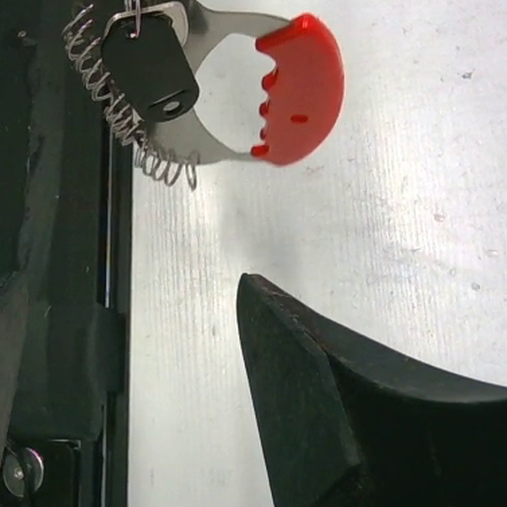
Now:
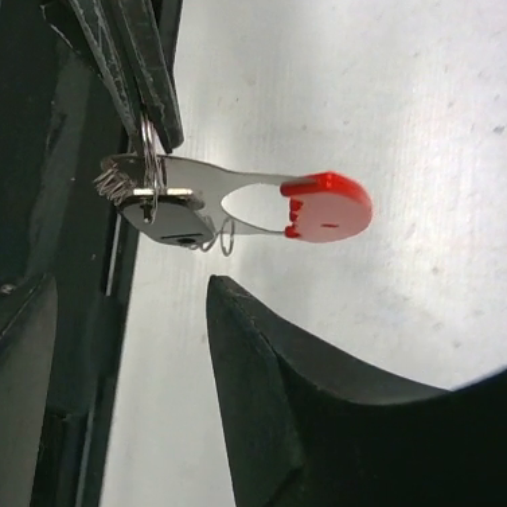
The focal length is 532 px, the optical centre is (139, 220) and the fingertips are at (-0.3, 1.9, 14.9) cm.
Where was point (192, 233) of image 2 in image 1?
[177, 92]
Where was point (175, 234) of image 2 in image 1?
[161, 100]
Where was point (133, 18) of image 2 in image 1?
out of view
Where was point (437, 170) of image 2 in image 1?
[417, 121]
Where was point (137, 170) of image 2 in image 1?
[115, 1]
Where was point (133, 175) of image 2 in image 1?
[112, 7]
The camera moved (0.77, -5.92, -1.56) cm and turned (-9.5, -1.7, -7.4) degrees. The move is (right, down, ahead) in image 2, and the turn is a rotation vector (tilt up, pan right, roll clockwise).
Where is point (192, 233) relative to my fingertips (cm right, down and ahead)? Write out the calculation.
Same point in image 1: (177, 92)
Lens distortion: small
With the camera's turn undone = (177, 92) rotated by (9.5, 1.7, 7.4) degrees = (219, 1)
Shift in y = 1 - 233 = -232 px
Pixels from centre = 1 - 220 = -219 px
Depth = (focal length × move down - pixels from centre × move ahead) / shift = (532 × (-5.92) - (-219) × (-1.56)) / (-232) = (-3149.44 - 341.64) / (-232) = -3491.08 / (-232) = 15.0 cm
Right of the camera = (x - centre x) × depth / focal length = (192 - 139) × 15.0 / 532 = 1.5 cm
Down from the camera = (y - centre y) × depth / focal length = (233 - 220) × 15.0 / 532 = 0.4 cm
Offset = (right, down, depth) - fingertips = (1.5, 0.4, 15.0) - (-0.3, 1.9, 14.9) = (1.8, -1.5, 0.1) cm
Between the fingers? maybe
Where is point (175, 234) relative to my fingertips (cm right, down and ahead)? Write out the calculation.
Same point in image 1: (161, 100)
Lens distortion: small
With the camera's turn undone = (161, 100) rotated by (9.5, 1.7, 7.4) degrees = (200, 8)
Shift in y = 8 - 234 = -226 px
Pixels from centre = 8 - 220 = -212 px
Depth = (focal length × move down - pixels from centre × move ahead) / shift = (532 × (-5.92) - (-212) × (-1.56)) / (-226) = (-3149.44 - 330.72) / (-226) = -3480.16 / (-226) = 15.4 cm
Right of the camera = (x - centre x) × depth / focal length = (175 - 139) × 15.4 / 532 = 1.0 cm
Down from the camera = (y - centre y) × depth / focal length = (234 - 220) × 15.4 / 532 = 0.4 cm
Offset = (right, down, depth) - fingertips = (1.0, 0.4, 15.4) - (-0.3, 1.9, 14.9) = (1.3, -1.5, 0.5) cm
Between the fingers? maybe
